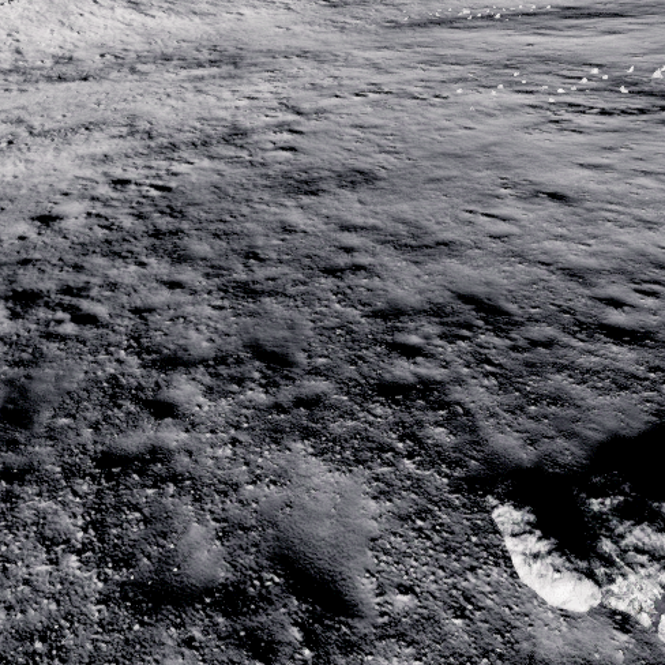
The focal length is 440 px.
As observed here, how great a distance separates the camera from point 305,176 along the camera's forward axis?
15248mm

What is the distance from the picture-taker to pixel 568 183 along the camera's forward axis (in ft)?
40.4

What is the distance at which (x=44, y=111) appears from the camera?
2715 cm

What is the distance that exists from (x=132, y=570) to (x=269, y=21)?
1914 inches

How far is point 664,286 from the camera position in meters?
8.14

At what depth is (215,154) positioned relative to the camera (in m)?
18.1

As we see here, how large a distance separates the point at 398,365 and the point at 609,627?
4417 mm

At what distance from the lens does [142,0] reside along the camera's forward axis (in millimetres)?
48121

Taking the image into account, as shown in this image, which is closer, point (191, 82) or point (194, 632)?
point (194, 632)

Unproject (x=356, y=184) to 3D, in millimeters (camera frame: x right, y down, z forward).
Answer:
(841, -4582, 14139)

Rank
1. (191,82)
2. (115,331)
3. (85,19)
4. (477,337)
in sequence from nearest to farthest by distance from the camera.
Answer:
(477,337)
(115,331)
(191,82)
(85,19)

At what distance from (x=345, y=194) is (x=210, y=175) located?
18.5ft

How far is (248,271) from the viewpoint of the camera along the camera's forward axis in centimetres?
1049

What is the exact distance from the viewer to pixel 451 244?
34.3ft

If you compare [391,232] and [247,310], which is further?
[391,232]

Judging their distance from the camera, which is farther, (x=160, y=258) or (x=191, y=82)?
(x=191, y=82)

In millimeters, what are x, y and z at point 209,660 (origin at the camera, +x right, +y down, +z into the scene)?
(-1183, 3199, 4108)

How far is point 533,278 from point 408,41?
29.1 metres

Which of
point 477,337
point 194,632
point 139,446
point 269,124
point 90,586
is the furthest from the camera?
point 269,124

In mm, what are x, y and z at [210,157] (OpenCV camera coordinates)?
(-4573, -6653, 17952)

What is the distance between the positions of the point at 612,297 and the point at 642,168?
704cm

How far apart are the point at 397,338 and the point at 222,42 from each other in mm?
38155

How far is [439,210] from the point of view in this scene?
11.9 m
